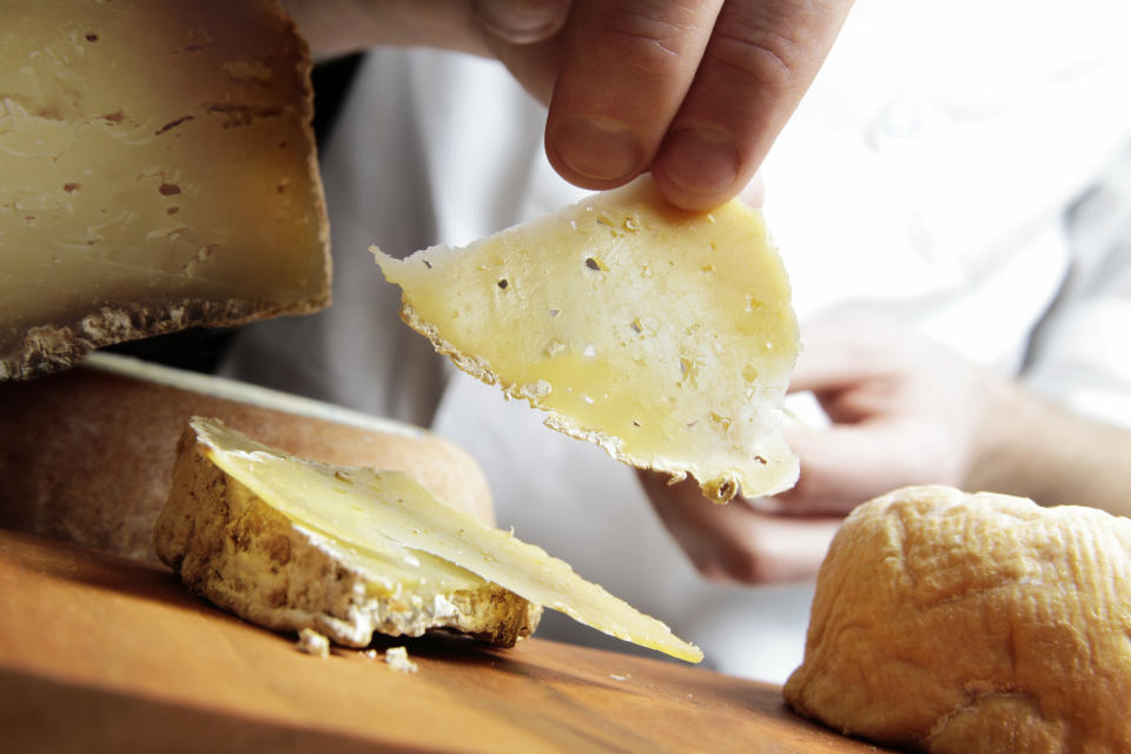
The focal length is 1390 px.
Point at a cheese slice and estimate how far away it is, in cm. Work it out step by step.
Location: (418, 536)
Edges: (197, 442), (701, 654)
Span in the image = √((701 - 197)² + (654 - 442)²) = 547 px
True span ≈ 7.8 cm
Depth = focal length × true span / span in the image = 1390 × 7.8 / 547 = 19.8 cm
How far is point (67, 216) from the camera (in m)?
0.22
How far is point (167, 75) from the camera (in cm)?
22.9
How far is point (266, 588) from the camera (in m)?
0.18
